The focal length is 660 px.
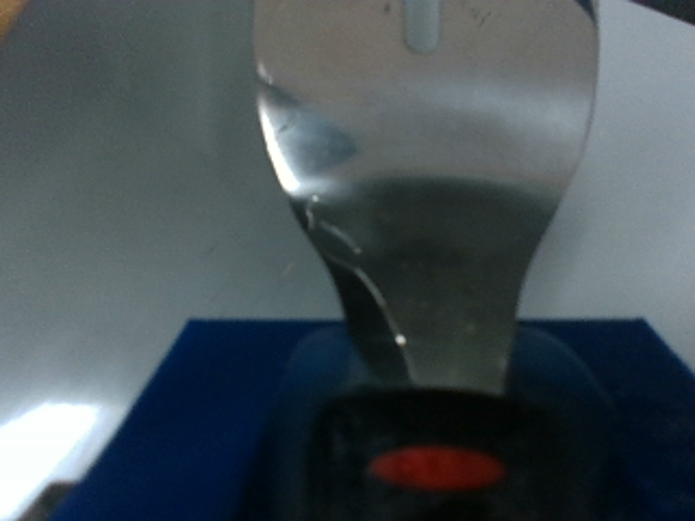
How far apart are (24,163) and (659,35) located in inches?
5.35

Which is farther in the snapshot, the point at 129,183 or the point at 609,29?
the point at 609,29

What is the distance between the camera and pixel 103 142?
128mm

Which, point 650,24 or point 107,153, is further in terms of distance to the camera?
point 650,24

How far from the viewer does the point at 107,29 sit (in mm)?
134

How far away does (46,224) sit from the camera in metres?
0.12

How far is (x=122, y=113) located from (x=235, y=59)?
25mm

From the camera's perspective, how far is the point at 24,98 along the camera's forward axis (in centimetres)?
12.7

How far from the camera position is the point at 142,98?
13.0 centimetres

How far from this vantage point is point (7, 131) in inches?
4.92

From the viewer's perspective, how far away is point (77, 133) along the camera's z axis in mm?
127

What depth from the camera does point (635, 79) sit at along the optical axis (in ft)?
0.47

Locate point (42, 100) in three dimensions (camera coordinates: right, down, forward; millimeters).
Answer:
(-60, -30, 128)

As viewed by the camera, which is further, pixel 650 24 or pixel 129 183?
pixel 650 24

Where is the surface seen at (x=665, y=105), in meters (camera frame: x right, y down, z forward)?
(0.066, -0.033, 0.143)

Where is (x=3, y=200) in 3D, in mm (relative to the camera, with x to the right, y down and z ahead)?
(-65, -11, 122)

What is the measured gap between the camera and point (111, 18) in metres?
0.14

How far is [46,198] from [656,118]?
12.4 centimetres
